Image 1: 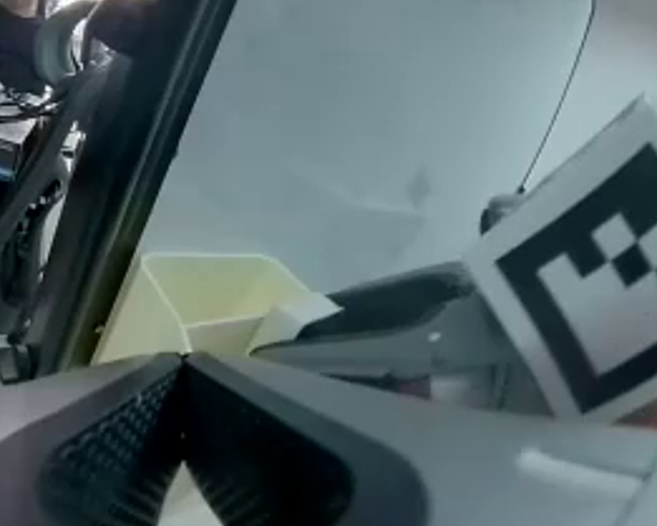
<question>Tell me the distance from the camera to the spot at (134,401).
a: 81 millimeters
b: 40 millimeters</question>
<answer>a</answer>
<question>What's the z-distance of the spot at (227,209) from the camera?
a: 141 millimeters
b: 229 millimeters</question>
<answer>b</answer>
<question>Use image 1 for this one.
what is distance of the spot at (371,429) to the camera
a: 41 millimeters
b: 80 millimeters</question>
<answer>b</answer>
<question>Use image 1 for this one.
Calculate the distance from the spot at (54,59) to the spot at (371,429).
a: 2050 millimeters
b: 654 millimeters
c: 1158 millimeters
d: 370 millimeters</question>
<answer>b</answer>
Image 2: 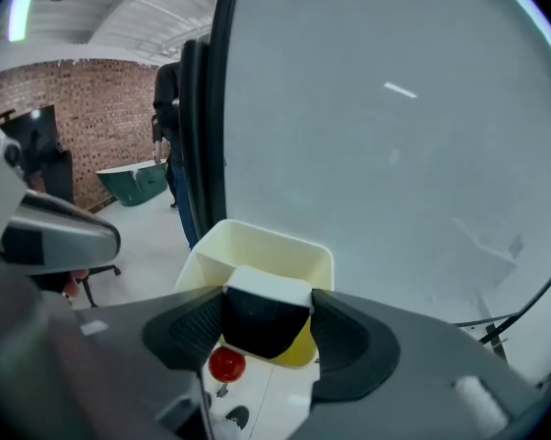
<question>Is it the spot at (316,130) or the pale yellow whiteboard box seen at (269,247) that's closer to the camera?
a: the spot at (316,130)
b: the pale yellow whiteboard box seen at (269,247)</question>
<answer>a</answer>
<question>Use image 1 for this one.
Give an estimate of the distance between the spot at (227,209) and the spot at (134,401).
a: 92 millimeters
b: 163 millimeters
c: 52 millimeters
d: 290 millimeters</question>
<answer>b</answer>
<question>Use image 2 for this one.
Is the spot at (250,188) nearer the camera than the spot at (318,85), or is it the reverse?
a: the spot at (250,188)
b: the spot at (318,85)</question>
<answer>b</answer>
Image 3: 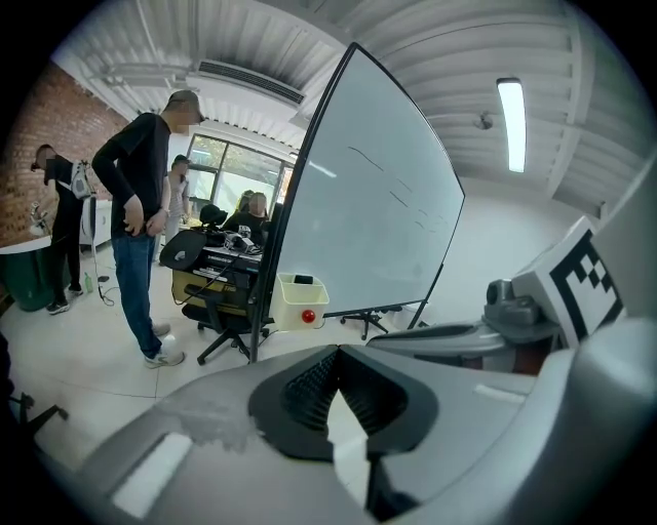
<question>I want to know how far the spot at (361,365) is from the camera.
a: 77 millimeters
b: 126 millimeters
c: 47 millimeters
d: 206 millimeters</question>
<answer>a</answer>
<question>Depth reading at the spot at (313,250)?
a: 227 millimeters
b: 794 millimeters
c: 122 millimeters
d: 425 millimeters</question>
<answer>d</answer>
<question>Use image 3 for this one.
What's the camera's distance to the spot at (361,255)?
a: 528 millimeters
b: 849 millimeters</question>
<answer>a</answer>
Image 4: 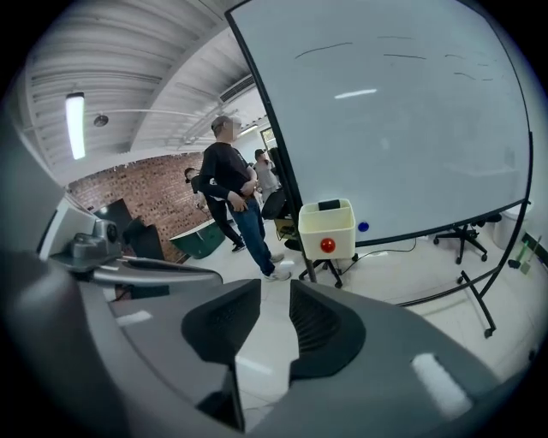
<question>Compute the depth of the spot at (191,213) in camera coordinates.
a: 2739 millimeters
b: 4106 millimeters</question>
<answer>a</answer>
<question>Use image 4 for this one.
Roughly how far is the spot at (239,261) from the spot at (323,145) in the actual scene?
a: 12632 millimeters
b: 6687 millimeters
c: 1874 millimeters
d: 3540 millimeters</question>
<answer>c</answer>
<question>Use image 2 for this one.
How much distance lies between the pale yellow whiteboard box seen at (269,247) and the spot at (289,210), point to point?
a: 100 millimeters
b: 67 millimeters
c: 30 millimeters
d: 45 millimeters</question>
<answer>d</answer>
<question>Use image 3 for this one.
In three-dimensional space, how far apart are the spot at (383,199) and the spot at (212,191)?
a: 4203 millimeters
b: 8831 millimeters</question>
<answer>a</answer>
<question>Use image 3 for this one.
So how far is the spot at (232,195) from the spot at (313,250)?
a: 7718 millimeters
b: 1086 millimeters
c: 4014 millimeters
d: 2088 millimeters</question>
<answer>c</answer>
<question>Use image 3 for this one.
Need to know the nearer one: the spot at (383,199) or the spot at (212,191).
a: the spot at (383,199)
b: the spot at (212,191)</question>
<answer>a</answer>
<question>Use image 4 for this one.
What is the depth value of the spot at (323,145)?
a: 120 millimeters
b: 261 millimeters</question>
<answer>b</answer>
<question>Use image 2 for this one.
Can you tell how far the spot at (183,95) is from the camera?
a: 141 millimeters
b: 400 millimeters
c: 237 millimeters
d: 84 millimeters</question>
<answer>d</answer>
